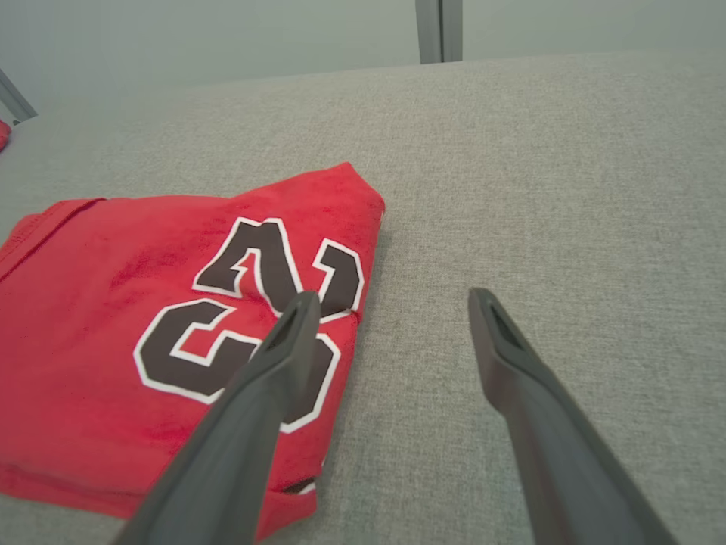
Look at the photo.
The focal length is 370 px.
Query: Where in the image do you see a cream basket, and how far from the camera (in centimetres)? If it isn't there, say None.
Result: None
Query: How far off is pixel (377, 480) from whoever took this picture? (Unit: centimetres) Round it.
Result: The camera is 14 centimetres from pixel (377, 480).
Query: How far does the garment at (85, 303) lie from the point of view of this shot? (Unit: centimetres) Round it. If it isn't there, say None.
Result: I'd estimate 18 centimetres.
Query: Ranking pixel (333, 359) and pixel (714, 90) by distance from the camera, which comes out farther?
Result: I think pixel (714, 90).
